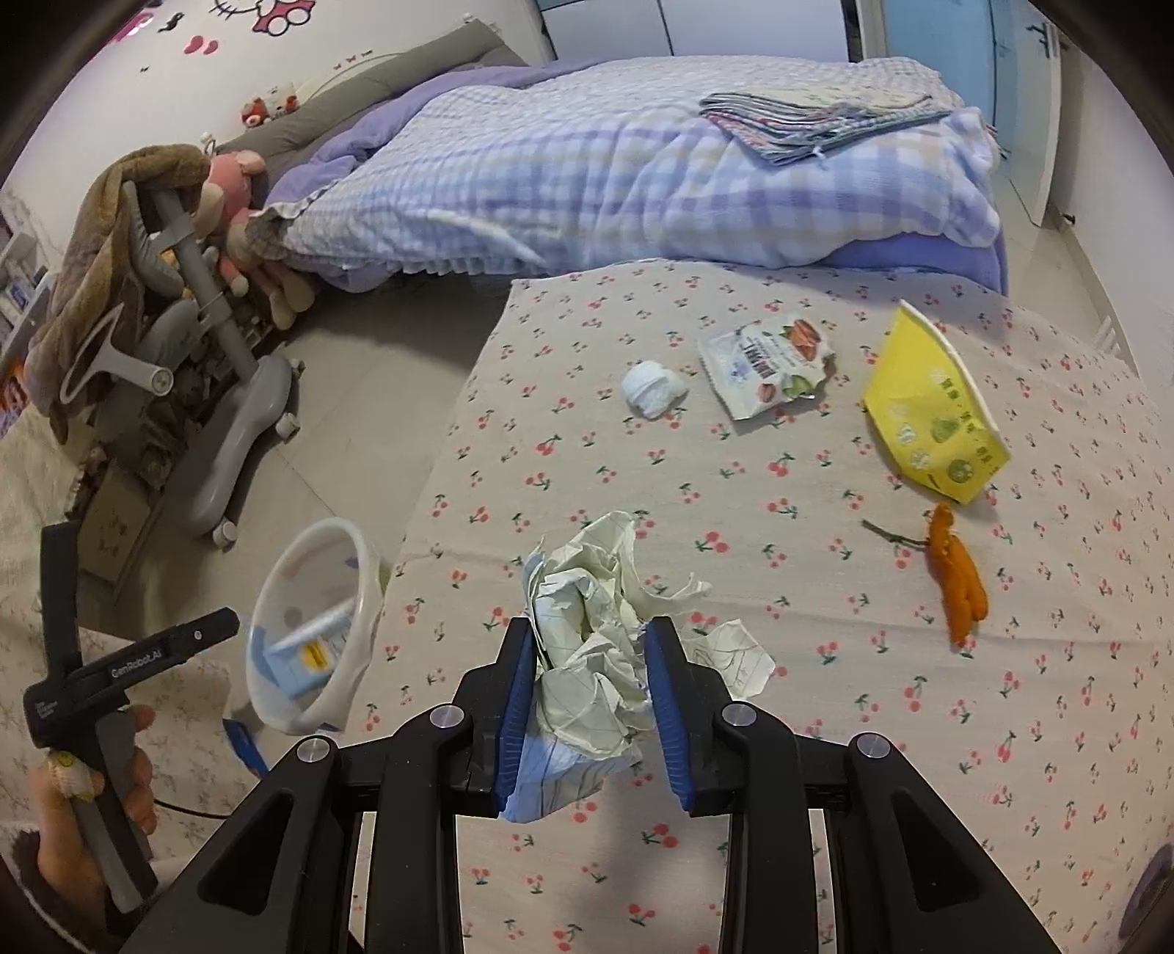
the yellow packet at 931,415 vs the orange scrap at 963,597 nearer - the orange scrap
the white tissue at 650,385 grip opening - 0.04 metres
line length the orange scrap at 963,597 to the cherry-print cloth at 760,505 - 0.13 metres
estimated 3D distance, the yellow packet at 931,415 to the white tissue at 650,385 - 0.18 metres
